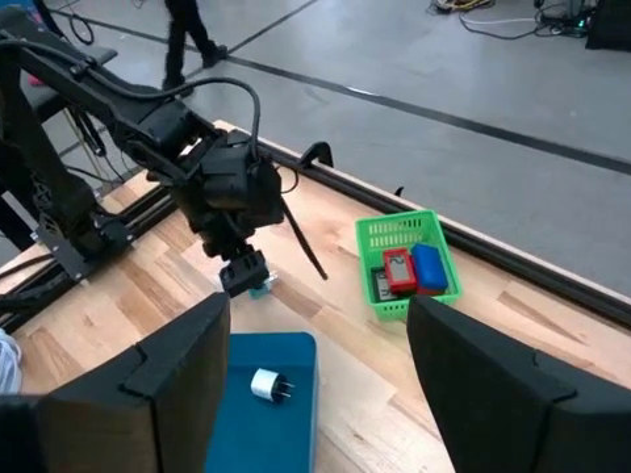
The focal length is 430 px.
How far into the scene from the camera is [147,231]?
777 millimetres

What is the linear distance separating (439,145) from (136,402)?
2337mm

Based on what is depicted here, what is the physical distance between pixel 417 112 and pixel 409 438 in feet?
7.398

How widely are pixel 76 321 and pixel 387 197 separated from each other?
1.785ft

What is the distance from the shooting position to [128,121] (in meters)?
0.410

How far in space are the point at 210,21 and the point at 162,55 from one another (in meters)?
0.730

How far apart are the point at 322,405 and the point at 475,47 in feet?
9.653

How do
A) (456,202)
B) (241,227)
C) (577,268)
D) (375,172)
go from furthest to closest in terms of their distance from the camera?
(375,172) > (456,202) > (577,268) > (241,227)

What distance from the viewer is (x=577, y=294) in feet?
1.822

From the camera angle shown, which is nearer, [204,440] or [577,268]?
[204,440]

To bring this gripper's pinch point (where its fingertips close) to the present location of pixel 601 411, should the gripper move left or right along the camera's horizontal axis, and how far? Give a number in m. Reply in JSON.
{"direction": "right", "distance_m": 0.034}

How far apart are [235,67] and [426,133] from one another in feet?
5.589

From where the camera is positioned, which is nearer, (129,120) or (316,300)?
(129,120)

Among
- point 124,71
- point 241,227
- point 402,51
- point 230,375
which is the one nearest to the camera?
point 241,227

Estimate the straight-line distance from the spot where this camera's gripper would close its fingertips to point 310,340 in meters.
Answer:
0.414

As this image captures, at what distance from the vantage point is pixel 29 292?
67.3 cm

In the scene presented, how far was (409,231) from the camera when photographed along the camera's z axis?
64.6cm

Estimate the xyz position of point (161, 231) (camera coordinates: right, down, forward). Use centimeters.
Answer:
(-28.7, -0.8, 77.1)

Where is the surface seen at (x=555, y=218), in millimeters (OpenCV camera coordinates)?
(966, -71, 1808)

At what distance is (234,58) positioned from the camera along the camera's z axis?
339.6cm

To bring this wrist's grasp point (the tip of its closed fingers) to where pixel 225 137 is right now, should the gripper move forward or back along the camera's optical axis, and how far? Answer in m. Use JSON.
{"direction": "forward", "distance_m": 0.354}

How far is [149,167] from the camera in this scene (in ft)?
1.425

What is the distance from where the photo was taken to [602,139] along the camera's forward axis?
2090 mm

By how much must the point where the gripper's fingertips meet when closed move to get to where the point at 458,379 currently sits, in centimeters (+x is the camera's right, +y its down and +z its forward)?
(2.6, 0.8, -2.6)

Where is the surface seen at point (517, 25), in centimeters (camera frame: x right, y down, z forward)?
(134.9, -141.9, 298.4)

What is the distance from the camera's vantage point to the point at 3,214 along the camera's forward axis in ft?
4.284

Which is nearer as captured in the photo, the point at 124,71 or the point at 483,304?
the point at 483,304
